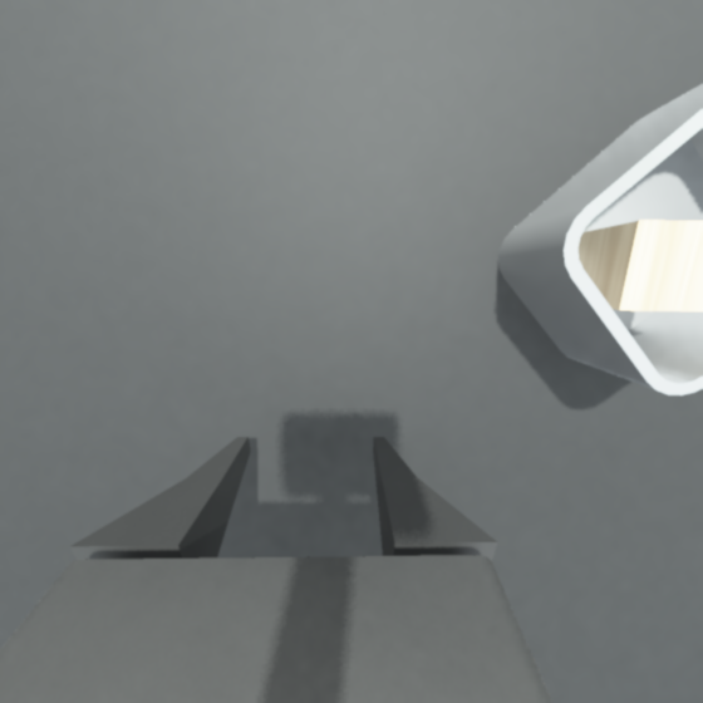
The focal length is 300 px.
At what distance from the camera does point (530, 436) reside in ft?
0.546

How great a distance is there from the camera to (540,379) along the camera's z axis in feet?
0.521

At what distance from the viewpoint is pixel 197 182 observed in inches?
5.48

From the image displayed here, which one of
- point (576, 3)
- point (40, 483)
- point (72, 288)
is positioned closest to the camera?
point (576, 3)

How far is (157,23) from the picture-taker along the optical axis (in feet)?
0.411

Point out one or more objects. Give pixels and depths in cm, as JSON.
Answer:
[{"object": "cube", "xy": [647, 265], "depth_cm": 11.1}, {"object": "tray", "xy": [559, 273], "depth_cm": 10.6}]

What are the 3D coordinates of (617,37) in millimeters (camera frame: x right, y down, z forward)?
(109, -130, 124)

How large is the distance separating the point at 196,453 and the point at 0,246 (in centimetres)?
14.0

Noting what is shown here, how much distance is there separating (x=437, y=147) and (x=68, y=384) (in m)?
0.223

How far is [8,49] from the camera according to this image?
0.421ft

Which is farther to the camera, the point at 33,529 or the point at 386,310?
the point at 33,529

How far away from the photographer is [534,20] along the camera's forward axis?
4.85 inches

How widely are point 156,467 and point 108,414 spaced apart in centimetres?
3.9

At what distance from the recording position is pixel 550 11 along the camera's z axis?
0.123 metres

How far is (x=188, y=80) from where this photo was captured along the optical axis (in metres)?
0.130

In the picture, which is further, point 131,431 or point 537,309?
point 131,431

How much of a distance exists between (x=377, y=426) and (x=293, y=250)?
102 mm

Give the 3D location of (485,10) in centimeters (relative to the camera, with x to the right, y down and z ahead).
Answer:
(5.4, -13.9, 12.3)
